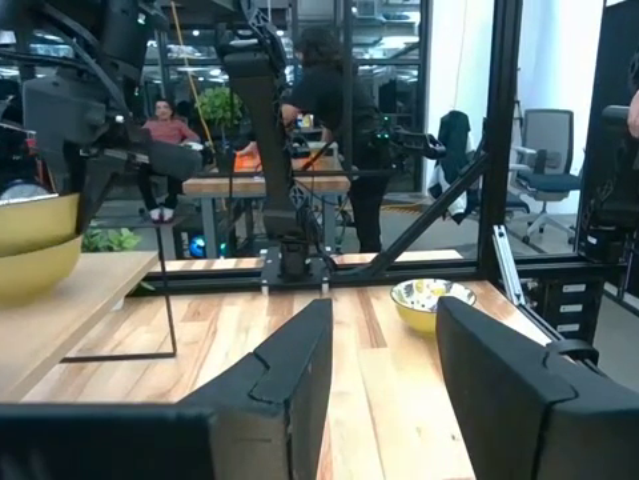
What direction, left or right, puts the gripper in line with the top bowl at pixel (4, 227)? left
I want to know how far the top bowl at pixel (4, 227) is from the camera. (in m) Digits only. 0.347
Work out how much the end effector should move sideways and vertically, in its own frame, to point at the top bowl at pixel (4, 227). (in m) 0.291 left, 0.050 down
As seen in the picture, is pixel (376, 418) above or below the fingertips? below
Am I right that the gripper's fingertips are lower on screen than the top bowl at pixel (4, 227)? yes
